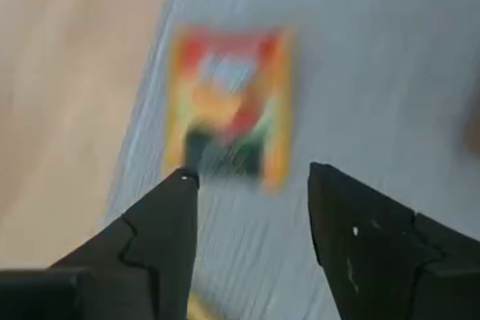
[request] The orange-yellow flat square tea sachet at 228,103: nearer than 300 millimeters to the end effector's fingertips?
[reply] Yes
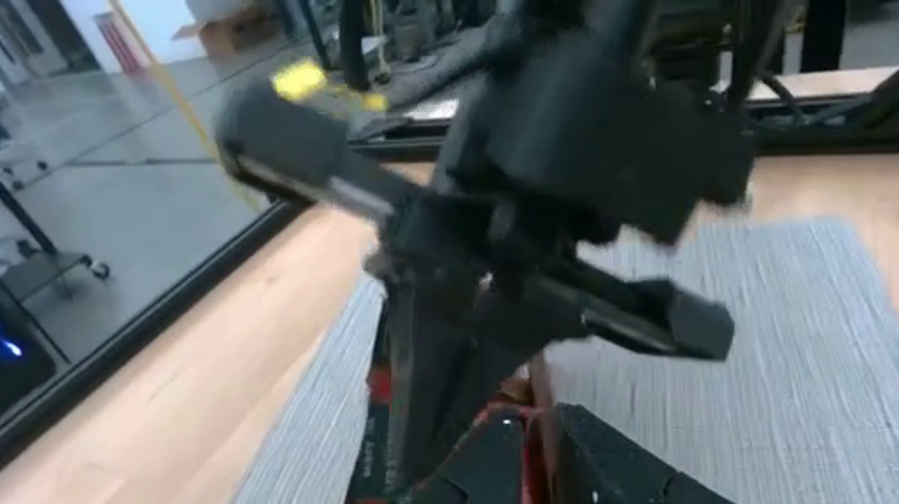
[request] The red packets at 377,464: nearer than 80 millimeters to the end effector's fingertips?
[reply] No
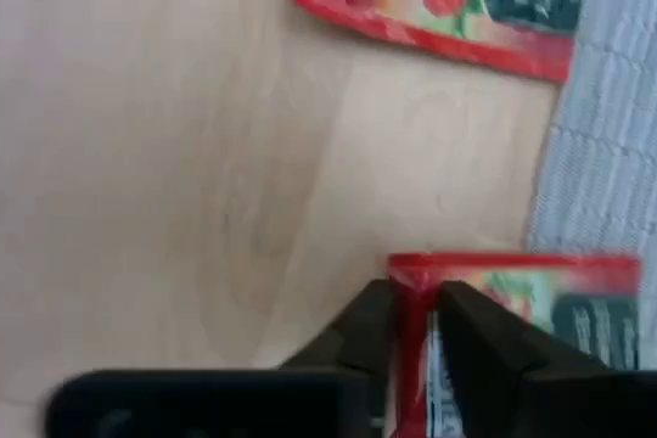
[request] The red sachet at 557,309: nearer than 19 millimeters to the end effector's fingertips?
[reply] No
